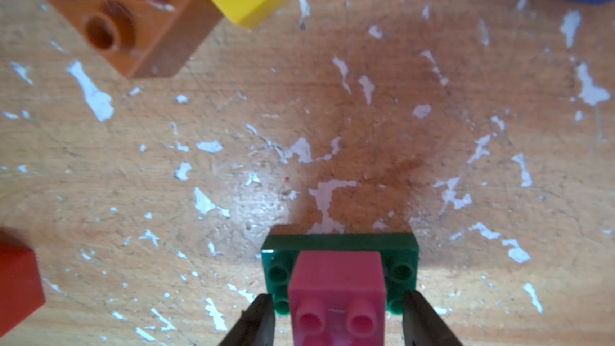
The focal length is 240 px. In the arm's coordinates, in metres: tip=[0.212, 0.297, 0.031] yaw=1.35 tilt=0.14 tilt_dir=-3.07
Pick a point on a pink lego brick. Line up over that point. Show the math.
Pink lego brick: pixel (338, 331)
Spot straight below the gripper: (339, 305)
Offset right in the image ≈ 0.001 m
Offset up in the image ≈ 0.005 m, after correcting for the viewing angle (in raw pixels, the point is below the landing spot)
Image right, in the arm's axes = (cos(yaw), sin(yaw)) = (cos(1.35), sin(1.35)) = (0.219, 0.976)
Image up, in the arm's axes = (-sin(yaw), cos(yaw)) = (-0.976, 0.219)
Move = offset right · image right + offset up · image up = 0.001 · (0.219, 0.976) + 0.005 · (-0.976, 0.219) = (-0.005, 0.002) m
Target = tip + move = (0.212, 0.297) + (-0.005, 0.002) = (0.207, 0.299) m
Length of the move = √((-0.005)² + 0.002²) = 0.005 m
Already lined up (within 0.02 m)? 0.005 < 0.02, so yes
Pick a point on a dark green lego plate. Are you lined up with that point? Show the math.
Dark green lego plate: pixel (338, 243)
Spot straight below the gripper: (339, 305)
Offset right in the image ≈ -0.001 m
Offset up in the image ≈ 0.019 m
Image right, in the arm's axes = (cos(yaw), sin(yaw)) = (cos(1.35), sin(1.35)) = (0.219, 0.976)
Image up, in the arm's axes = (-sin(yaw), cos(yaw)) = (-0.976, 0.219)
Move = offset right · image right + offset up · image up = -0.001 · (0.219, 0.976) + 0.019 · (-0.976, 0.219) = (-0.019, 0.003) m
Target = tip + move = (0.212, 0.297) + (-0.019, 0.003) = (0.193, 0.300) m
Length of the move = √((-0.019)² + 0.003²) = 0.019 m
Lined up (within 0.02 m)? 0.019 < 0.02, so yes
